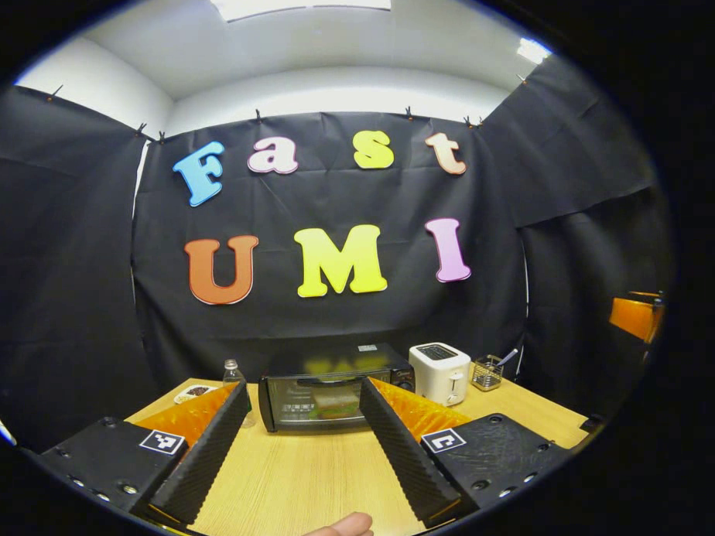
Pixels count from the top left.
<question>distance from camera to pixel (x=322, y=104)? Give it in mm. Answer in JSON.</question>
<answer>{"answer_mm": 1034}</answer>
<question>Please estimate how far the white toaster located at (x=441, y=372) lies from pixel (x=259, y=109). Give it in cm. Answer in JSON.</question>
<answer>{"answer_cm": 148.3}</answer>
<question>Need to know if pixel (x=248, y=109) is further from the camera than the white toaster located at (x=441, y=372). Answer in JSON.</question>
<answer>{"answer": true}</answer>
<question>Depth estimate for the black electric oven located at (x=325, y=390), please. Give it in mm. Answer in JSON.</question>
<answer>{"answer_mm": 449}</answer>
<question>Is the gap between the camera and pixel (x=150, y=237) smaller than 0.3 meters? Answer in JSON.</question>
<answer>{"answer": false}</answer>
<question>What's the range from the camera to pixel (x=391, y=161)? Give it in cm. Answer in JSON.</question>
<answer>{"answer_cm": 102.2}</answer>
